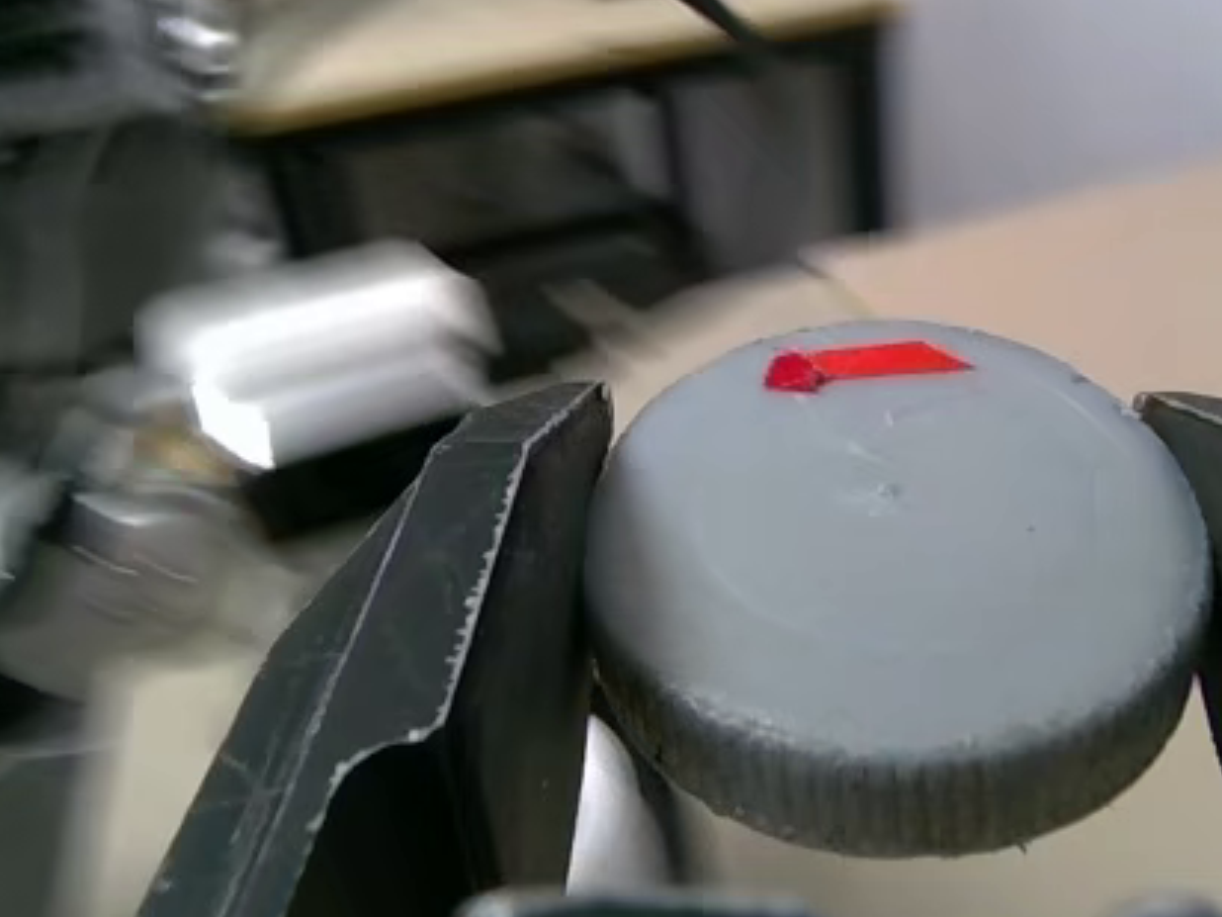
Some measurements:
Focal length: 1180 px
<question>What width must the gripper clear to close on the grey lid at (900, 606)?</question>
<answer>Looks like 4.3 centimeters.</answer>
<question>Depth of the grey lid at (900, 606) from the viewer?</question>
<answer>The depth is 8.0 centimeters.</answer>
